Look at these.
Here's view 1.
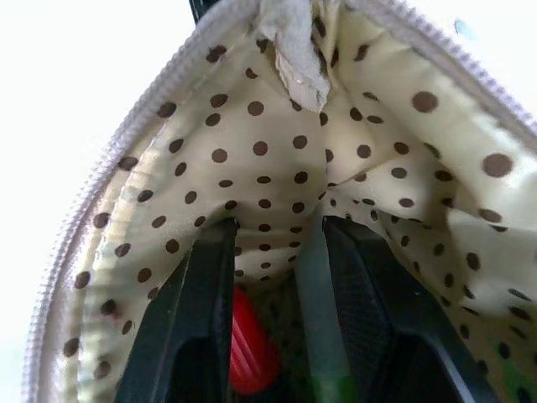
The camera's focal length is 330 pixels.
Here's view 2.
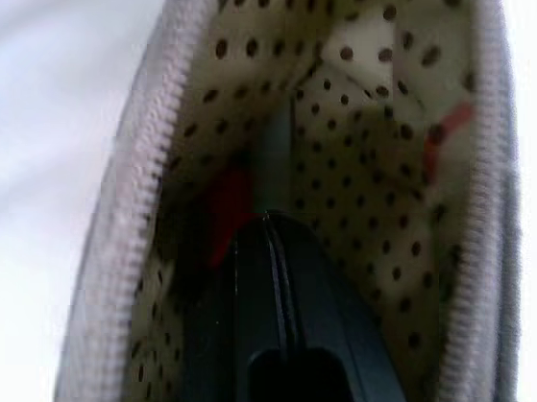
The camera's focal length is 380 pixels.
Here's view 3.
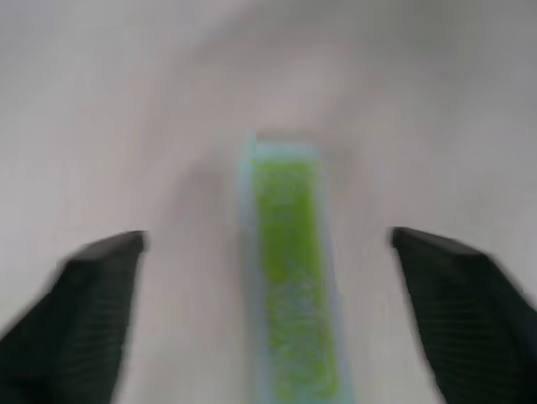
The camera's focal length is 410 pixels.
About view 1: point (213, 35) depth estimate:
6 cm.
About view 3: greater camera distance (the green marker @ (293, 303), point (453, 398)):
The green marker @ (293, 303).
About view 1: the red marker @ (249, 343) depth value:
11 cm.
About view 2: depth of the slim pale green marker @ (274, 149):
12 cm.
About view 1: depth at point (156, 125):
7 cm.
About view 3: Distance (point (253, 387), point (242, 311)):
2 cm.
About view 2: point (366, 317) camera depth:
6 cm.
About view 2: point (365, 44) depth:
9 cm.
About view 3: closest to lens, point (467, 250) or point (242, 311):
Point (467, 250).
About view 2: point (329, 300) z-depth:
6 cm.
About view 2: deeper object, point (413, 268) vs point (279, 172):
Point (279, 172).
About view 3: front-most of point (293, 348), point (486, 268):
Point (486, 268).
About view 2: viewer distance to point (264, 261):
7 cm.
